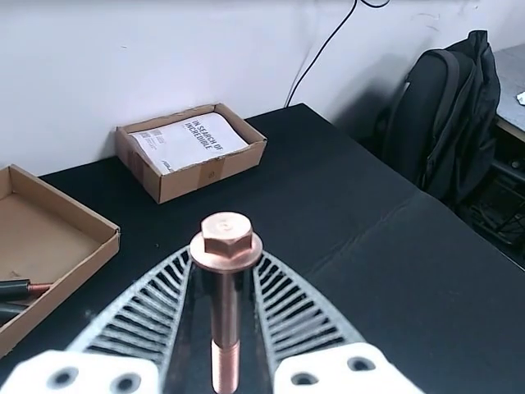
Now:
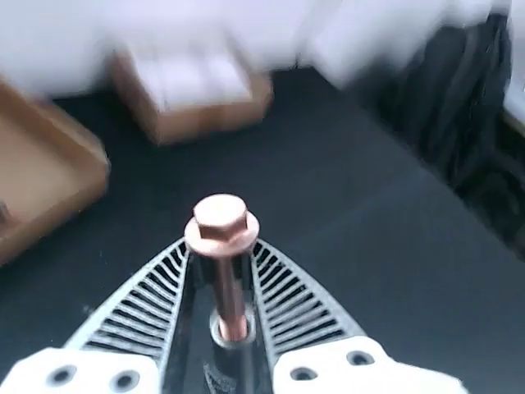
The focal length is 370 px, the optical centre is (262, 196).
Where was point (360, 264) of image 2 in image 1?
hidden
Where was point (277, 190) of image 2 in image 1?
hidden
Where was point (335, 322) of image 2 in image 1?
on the gripper
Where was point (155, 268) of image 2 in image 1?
on the gripper
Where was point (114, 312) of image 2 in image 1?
on the gripper
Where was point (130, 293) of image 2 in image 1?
on the gripper
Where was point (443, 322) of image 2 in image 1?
out of view
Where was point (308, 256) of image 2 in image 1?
hidden
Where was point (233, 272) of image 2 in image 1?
moved
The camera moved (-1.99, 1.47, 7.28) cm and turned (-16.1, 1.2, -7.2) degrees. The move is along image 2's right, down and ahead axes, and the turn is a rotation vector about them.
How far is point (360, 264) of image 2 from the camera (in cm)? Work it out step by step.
In image 1: hidden, so can't triangulate
Depth by eye ≈ 36.1 cm
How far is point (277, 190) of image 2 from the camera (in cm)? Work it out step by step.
In image 1: hidden, so can't triangulate
Depth by eye ≈ 36.9 cm
